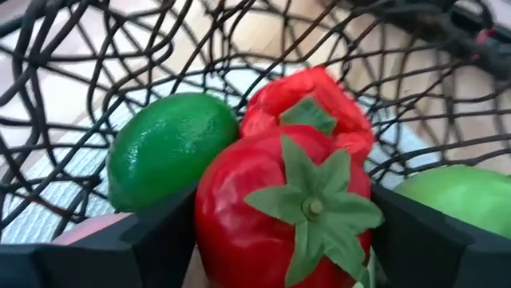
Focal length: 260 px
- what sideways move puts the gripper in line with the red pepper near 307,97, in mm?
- 18 millimeters right
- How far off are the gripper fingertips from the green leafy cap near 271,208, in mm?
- Approx. 37 millimeters
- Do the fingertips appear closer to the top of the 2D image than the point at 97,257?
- Yes
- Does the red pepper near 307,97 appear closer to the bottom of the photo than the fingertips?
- No
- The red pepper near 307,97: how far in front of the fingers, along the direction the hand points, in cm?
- Approx. 5 centimeters
